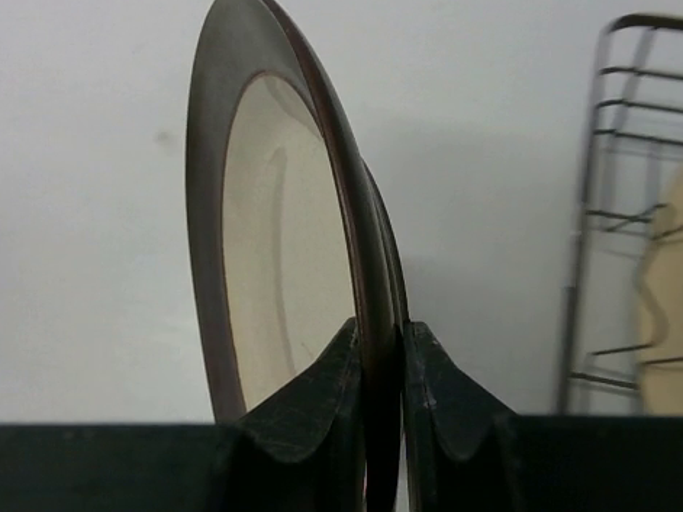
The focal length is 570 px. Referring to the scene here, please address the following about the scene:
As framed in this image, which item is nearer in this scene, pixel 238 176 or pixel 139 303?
pixel 238 176

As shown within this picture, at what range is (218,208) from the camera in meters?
0.249

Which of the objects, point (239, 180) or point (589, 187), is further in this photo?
point (589, 187)

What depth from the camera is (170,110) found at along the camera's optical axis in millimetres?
457

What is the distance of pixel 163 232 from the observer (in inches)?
16.80

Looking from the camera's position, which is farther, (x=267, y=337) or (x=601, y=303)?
(x=601, y=303)

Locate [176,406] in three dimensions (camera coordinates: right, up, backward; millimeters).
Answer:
(-109, -100, -388)

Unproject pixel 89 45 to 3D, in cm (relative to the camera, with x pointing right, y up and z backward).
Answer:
(-20.9, 17.5, -48.6)

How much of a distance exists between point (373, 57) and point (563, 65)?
0.480 feet

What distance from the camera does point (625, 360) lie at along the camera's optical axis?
35.5 cm

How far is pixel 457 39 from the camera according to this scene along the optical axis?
1.447ft

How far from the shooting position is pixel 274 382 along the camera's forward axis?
22.7 centimetres

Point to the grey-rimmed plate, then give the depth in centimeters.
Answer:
(267,196), 22.0 centimeters

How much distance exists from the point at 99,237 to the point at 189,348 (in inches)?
4.42

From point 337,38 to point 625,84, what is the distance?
0.739 feet

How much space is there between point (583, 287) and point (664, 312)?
8.4cm

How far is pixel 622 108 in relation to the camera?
40.4 cm

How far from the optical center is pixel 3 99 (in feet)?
1.575
